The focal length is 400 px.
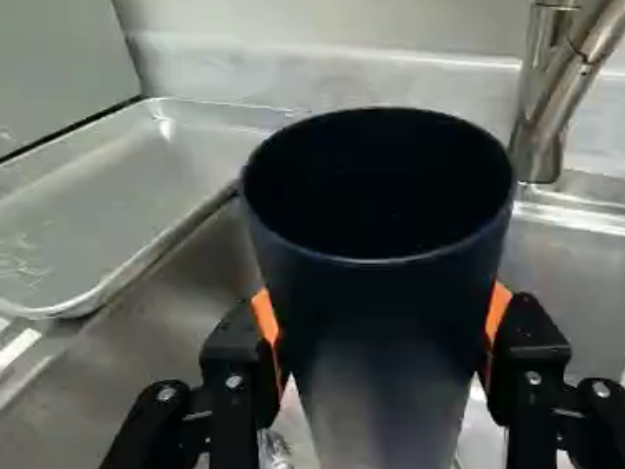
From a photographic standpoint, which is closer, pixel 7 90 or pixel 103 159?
pixel 7 90

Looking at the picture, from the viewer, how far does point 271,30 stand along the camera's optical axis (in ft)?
1.565

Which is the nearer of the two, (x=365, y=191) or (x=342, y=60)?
(x=365, y=191)

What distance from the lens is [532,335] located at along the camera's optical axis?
0.117 m

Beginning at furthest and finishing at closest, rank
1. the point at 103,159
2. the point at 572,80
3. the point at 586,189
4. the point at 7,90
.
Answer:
the point at 103,159 > the point at 7,90 > the point at 586,189 > the point at 572,80

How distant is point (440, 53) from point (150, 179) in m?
0.328

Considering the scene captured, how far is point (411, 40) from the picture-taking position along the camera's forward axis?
0.413m

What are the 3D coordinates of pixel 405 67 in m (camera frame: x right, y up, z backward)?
(0.101, 0.183, -0.410)

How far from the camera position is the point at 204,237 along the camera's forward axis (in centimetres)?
34.4

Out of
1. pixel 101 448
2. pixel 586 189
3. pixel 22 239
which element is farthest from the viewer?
pixel 22 239

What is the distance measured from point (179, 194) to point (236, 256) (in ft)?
0.256

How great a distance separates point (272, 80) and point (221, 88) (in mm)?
76

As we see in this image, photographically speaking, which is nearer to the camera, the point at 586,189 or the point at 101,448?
the point at 101,448

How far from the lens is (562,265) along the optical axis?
1.025 ft

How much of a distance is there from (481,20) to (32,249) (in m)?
0.451

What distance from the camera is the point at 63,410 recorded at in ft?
0.877

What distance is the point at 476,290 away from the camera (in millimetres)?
90

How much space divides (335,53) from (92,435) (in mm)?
401

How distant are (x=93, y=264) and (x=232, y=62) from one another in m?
0.298

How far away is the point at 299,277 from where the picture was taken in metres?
0.088

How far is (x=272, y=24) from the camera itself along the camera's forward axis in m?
0.471

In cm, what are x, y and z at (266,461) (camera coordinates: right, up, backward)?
(-4.0, -20.9, -38.9)

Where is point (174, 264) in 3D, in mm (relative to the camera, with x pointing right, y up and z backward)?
(-102, -22, -322)
